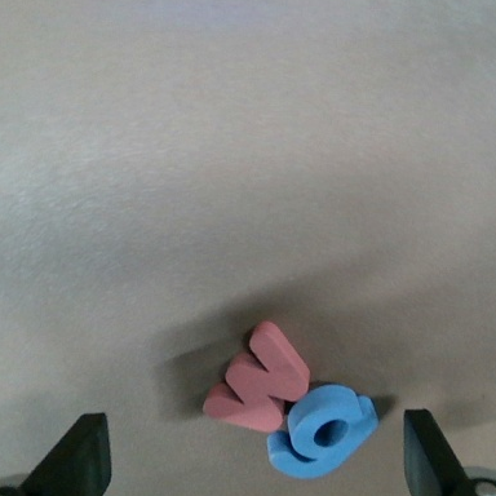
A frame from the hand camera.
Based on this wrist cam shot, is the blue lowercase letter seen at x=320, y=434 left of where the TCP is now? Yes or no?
No
